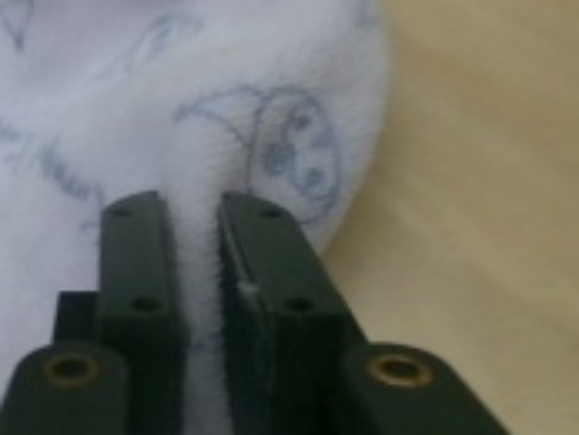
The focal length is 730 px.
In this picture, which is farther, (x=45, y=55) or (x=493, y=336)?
(x=45, y=55)

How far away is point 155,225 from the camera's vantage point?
96 millimetres

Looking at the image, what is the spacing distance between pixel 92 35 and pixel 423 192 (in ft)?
0.265

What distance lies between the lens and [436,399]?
0.230 ft

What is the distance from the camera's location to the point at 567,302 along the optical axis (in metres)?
0.138

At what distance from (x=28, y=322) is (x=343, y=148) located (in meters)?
0.061

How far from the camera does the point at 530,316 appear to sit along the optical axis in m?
0.137

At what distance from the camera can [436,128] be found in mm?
156

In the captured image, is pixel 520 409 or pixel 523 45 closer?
pixel 520 409

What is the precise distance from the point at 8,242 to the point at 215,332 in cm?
5.4

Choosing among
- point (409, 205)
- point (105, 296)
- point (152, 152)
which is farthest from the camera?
point (409, 205)

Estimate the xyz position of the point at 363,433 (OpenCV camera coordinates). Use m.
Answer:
(0.006, 0.019, 0.069)

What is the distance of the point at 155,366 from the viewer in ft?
0.256

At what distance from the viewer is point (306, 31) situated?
0.431ft

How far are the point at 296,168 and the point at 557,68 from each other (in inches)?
2.54

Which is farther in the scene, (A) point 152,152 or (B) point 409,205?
(B) point 409,205

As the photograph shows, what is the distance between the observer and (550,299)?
0.138 m

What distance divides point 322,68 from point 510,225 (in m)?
0.046

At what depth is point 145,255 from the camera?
0.088 metres

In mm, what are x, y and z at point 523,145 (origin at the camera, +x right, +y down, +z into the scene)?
(43, -14, 152)

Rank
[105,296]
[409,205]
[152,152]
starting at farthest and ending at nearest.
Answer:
[409,205], [152,152], [105,296]

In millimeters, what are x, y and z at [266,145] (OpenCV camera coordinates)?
(-4, -12, 122)

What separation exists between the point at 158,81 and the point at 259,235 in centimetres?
5.2
